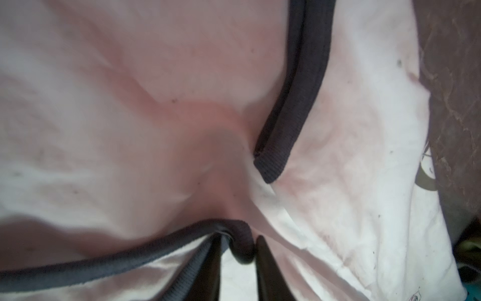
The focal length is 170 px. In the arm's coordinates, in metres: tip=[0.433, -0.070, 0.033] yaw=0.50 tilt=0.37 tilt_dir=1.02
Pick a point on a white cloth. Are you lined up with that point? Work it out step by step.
White cloth: pixel (139, 88)
Where the gripper would land: (237, 247)
Offset right in the image ≈ -0.041 m
Offset up in the image ≈ 0.078 m
Image right, in the arm's axes = (cos(yaw), sin(yaw)) = (cos(0.50), sin(0.50)) = (0.878, 0.479)
Image up, in the arm's axes = (-sin(yaw), cos(yaw)) = (-0.479, 0.878)
Move = offset right * image right + offset up * image up = -0.041 * (0.878, 0.479) + 0.078 * (-0.479, 0.878) = (-0.073, 0.049) m
Goal = tip + move = (0.433, -0.070) + (-0.073, 0.049) = (0.360, -0.021) m
Distance to move = sqrt((-0.073)^2 + 0.049^2) = 0.088 m
Lined up (within 0.02 m)? 0.088 >= 0.02, so no
